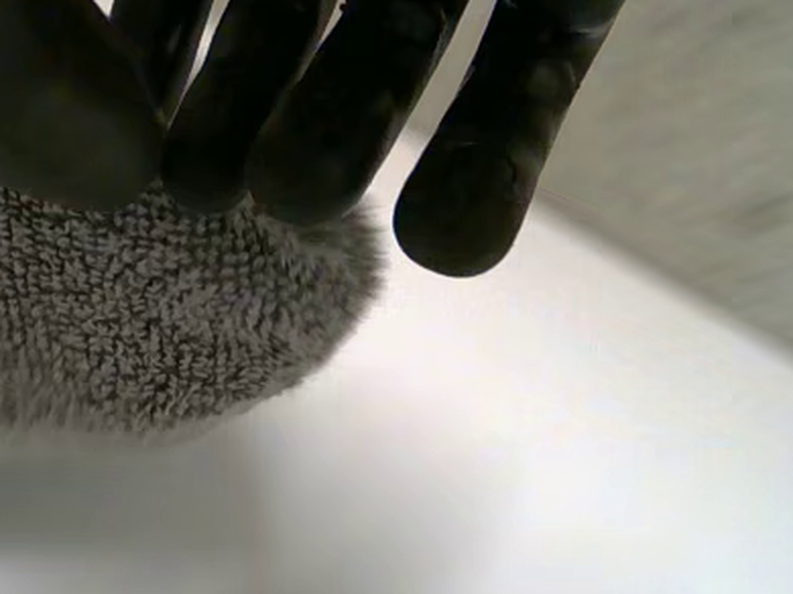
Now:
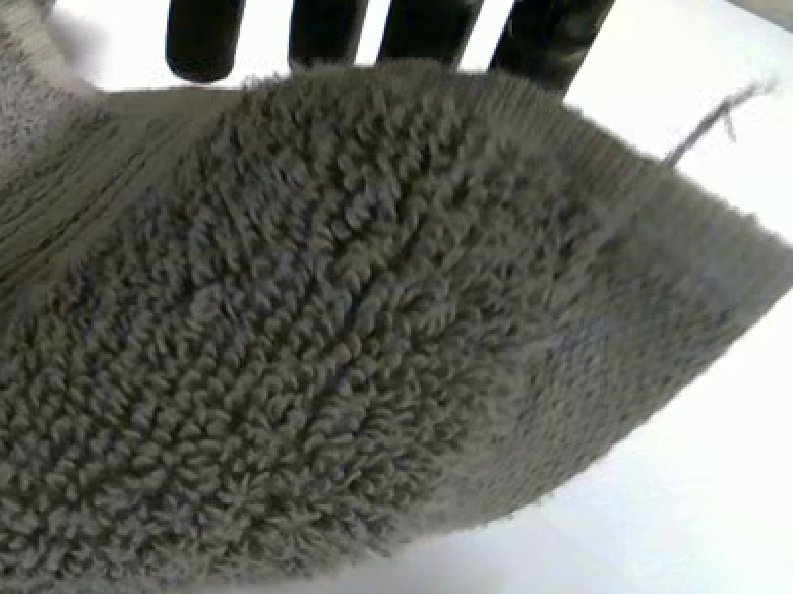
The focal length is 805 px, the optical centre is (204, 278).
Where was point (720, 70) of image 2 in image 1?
out of view
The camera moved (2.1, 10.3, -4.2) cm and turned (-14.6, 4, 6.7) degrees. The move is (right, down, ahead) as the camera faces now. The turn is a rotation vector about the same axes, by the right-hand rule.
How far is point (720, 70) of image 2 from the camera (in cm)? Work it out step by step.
Same point in image 1: out of view, so can't triangulate
Depth ≈ 47.5 cm
